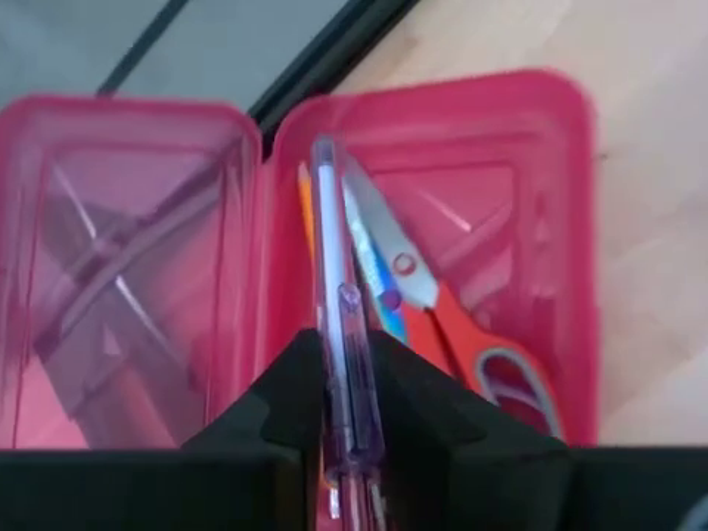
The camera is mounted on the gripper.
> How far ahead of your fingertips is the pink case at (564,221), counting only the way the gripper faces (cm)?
roughly 11.3 centimeters
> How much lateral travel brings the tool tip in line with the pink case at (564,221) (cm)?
right 10.8 centimeters
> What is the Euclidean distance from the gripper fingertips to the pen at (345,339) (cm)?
roughly 1.1 centimeters
